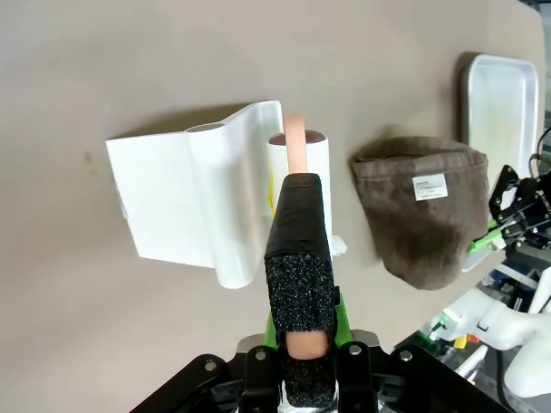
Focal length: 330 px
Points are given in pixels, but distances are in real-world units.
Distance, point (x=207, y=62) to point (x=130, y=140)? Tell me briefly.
I get 8.9 centimetres.

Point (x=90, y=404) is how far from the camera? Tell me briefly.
Approximately 28.5 centimetres.

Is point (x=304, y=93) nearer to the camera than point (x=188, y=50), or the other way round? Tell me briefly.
Looks like point (x=188, y=50).

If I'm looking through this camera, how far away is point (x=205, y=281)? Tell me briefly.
Close to 30.7 centimetres.

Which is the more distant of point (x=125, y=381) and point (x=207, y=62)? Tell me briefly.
Point (x=125, y=381) is further.

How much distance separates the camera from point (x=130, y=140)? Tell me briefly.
Roughly 21.5 centimetres.

